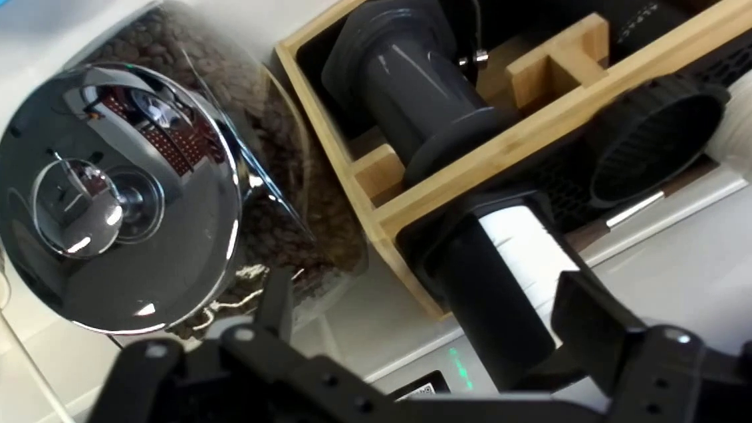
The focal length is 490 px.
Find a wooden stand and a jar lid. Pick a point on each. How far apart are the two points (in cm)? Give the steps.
Wooden stand: pixel (561, 84), depth: about 24.4 cm
Jar lid: pixel (118, 191), depth: about 23.1 cm
Gap across the image: about 22.3 cm
Depth gap = 24.4 - 23.1 = 1.3 cm
Distance = sqrt(gap across the image^2 + depth gap^2) = sqrt(22.3^2 + 1.3^2) = 22.3 cm
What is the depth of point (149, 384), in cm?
9.5
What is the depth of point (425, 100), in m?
0.292
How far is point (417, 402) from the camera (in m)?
0.084
